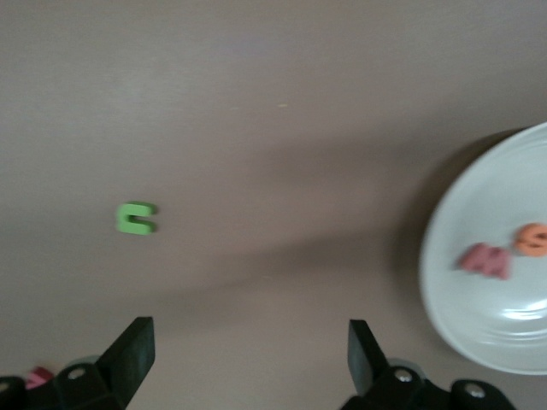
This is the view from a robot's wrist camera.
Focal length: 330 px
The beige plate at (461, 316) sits twenty-six centimetres from the camera.
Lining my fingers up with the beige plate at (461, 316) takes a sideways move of sixteen centimetres right.
